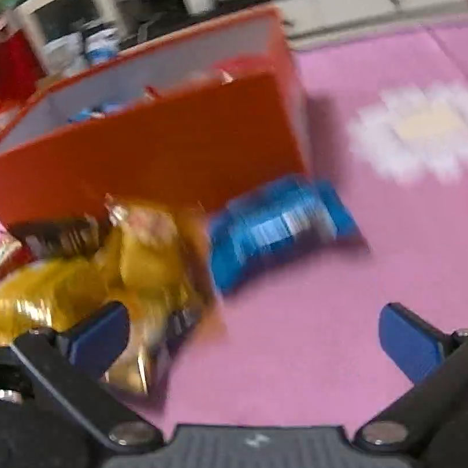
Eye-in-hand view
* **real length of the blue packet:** 8.8 cm
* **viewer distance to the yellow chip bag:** 24.0 cm
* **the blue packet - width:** 5.1 cm
